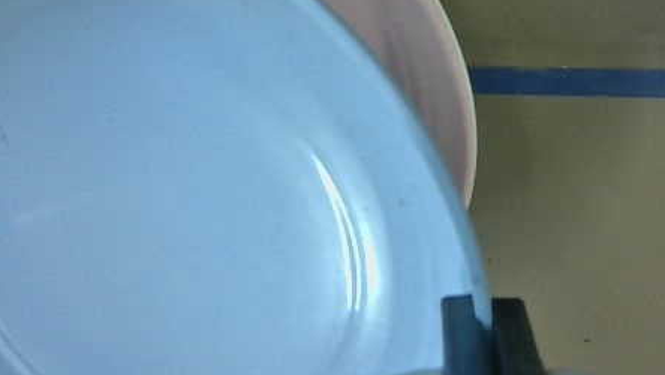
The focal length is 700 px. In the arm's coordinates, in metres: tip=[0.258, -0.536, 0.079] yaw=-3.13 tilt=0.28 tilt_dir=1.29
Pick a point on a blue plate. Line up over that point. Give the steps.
Blue plate: pixel (210, 233)
Going straight down, the gripper lands at: (487, 170)
Error right in the image ≈ -0.078 m
Error up in the image ≈ 0.005 m (as if seen from straight overhead; perspective puts the point's pixel below the landing spot)
Image right, in the arm's axes = (cos(yaw), sin(yaw)) = (cos(-3.13), sin(-3.13)) = (-1.000, -0.012)
Image up, in the arm's axes = (-sin(yaw), cos(yaw)) = (0.012, -1.000)
Move = error right × image right + error up × image up = -0.078 × (-1.000, -0.012) + 0.005 × (0.012, -1.000) = (0.078, -0.004) m
Target = tip + move = (0.258, -0.536) + (0.078, -0.004) = (0.336, -0.540) m
Distance to move = √(0.078² + (-0.004)²) = 0.078 m
Lined up before moving (within 0.02 m)? 0.078 ≥ 0.02, so no
